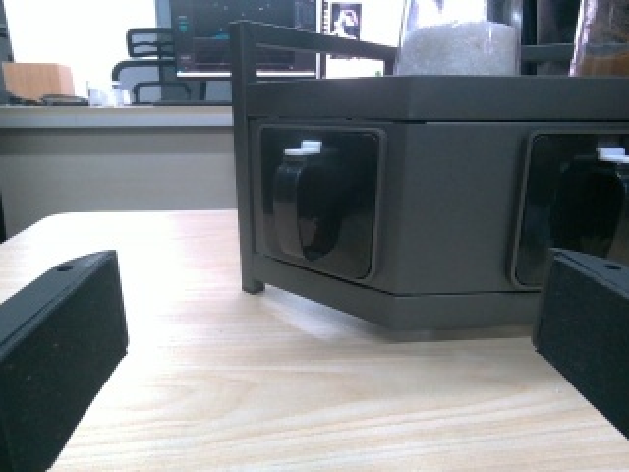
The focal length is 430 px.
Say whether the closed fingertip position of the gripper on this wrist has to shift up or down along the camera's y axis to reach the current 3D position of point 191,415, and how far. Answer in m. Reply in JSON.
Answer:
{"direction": "down", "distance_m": 0.065}

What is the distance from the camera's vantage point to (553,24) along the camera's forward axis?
4.456ft

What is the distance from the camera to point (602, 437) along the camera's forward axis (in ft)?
0.551

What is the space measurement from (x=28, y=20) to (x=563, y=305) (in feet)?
14.815

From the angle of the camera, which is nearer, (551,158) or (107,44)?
(551,158)

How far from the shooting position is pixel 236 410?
173 mm

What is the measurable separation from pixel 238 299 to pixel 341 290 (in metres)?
0.078

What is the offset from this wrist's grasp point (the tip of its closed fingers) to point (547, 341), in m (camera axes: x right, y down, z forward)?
(0.048, 0.015, -0.019)

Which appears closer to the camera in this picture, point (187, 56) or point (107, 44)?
point (187, 56)

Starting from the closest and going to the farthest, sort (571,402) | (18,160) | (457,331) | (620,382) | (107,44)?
(620,382), (571,402), (457,331), (18,160), (107,44)

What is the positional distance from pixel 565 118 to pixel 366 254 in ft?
0.351

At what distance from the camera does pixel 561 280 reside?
0.091m

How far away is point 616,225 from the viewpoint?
190 mm

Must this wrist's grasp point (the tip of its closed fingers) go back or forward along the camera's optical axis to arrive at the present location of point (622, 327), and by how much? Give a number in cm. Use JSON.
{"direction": "back", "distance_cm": 3.6}

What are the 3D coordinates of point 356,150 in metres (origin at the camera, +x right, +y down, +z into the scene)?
(0.019, -0.040, 0.200)

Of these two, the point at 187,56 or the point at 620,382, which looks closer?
the point at 620,382

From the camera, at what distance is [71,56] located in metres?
3.474

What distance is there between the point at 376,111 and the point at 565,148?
8.7 cm

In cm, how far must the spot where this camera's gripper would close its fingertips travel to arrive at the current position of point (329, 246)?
10.7

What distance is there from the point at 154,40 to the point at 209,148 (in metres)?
1.140

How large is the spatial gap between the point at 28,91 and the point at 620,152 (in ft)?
14.221

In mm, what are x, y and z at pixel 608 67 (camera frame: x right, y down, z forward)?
(155, -89, 236)

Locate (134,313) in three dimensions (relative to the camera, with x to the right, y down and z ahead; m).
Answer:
(-0.108, 0.047, 0.249)

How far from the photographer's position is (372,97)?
7.56 inches

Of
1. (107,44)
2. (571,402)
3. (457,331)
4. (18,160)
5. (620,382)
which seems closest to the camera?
(620,382)

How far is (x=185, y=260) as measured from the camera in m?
0.339

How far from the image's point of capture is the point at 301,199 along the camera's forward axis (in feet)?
0.662
